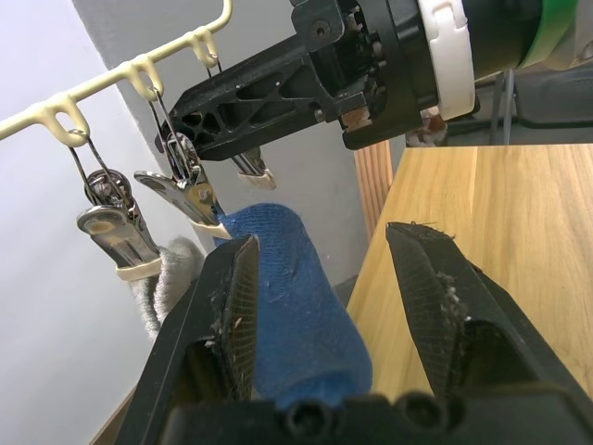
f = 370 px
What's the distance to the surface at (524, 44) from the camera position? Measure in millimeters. 121 mm.
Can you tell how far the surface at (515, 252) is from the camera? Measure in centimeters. 34.0 cm.
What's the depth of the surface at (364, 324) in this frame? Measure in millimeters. 317 mm.
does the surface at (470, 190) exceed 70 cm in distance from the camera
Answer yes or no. No.
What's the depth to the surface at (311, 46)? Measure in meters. 0.117 m.
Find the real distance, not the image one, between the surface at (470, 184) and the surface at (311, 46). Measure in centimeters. 37.5 cm.
